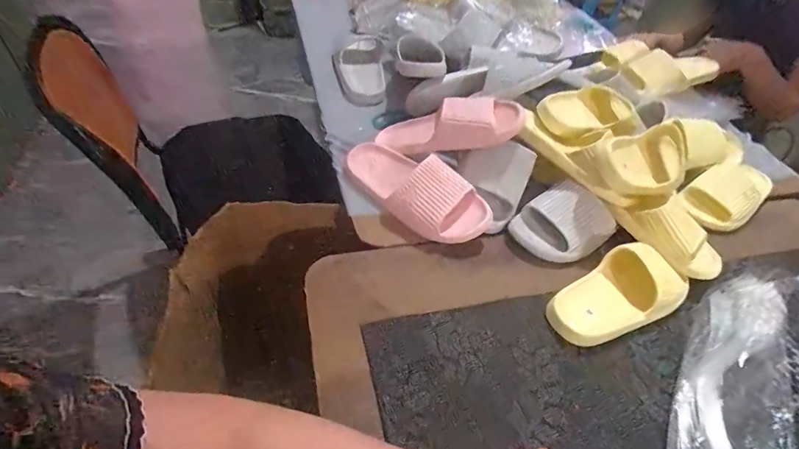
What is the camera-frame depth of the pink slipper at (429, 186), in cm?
66.4
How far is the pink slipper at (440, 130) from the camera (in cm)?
70.8
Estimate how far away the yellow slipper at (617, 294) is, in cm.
59.2
